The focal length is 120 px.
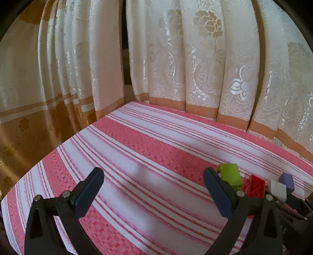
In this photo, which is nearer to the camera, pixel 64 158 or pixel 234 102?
pixel 64 158

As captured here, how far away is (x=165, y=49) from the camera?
0.252 metres

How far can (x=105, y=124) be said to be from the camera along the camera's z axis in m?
0.305

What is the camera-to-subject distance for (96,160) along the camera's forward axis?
0.203m

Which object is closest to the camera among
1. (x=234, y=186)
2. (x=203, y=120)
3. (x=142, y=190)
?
(x=234, y=186)

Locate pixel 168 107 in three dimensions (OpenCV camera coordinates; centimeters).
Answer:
(4.8, -8.2, 36.5)

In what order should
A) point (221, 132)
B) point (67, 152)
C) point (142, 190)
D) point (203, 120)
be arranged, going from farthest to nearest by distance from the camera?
point (203, 120), point (221, 132), point (67, 152), point (142, 190)

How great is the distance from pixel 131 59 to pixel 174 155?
325 millimetres

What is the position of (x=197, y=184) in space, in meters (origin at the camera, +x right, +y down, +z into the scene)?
(0.067, 0.075, 0.160)

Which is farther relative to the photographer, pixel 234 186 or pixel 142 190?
pixel 142 190

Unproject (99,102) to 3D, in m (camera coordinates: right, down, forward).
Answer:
(-0.158, -0.092, 0.315)

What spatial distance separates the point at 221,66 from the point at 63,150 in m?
0.418

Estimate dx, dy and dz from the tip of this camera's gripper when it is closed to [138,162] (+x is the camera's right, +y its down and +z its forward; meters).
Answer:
(-0.025, 0.013, 0.070)

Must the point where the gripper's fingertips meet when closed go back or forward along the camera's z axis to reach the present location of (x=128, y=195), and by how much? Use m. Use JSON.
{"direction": "forward", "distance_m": 0.020}

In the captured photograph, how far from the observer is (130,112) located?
0.350 metres

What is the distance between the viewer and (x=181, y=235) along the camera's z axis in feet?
0.336

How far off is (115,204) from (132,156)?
9.4 centimetres

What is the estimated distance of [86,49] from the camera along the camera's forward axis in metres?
0.345

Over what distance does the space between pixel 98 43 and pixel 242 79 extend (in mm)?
361

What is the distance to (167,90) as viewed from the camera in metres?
0.333

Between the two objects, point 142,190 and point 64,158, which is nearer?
point 142,190

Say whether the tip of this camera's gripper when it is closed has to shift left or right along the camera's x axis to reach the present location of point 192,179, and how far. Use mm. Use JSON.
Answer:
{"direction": "right", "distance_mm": 61}

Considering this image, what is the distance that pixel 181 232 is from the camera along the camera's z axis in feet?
0.344

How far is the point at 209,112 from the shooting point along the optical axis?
0.988 ft

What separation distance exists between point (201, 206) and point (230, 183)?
1.97 inches

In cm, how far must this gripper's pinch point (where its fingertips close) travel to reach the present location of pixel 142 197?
5.7

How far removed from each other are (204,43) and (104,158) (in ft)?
1.093
